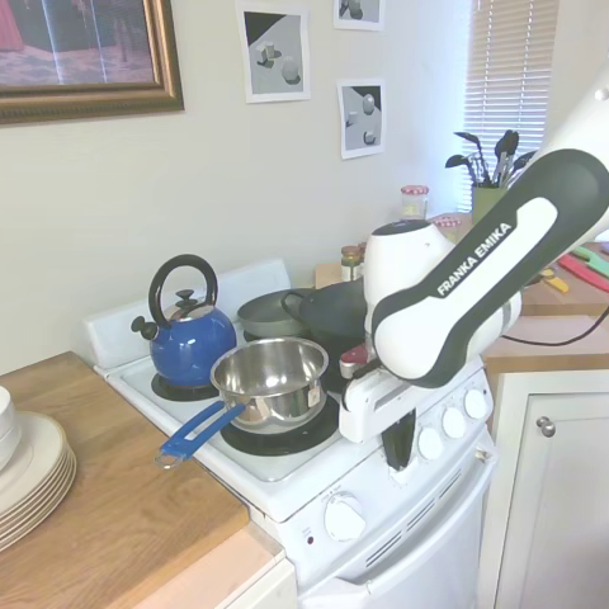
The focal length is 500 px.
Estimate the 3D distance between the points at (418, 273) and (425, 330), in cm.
12.3
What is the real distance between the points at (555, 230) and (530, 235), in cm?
1.7
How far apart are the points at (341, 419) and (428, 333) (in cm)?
21.1
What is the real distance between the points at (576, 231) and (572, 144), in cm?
6.3
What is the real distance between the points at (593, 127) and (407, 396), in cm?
38.5
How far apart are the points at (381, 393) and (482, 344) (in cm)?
16.2
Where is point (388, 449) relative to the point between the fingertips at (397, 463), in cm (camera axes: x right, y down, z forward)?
-1.6, -2.5, -1.8
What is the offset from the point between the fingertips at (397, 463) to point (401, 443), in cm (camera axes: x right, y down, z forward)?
-0.1, -3.7, -3.1
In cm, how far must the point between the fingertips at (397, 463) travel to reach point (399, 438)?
6.1
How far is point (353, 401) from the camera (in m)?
0.589
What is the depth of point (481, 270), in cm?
40.5
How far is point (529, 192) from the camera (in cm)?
37.0
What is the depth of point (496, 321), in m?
0.489
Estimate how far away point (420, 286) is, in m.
0.447
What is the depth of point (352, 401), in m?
0.591
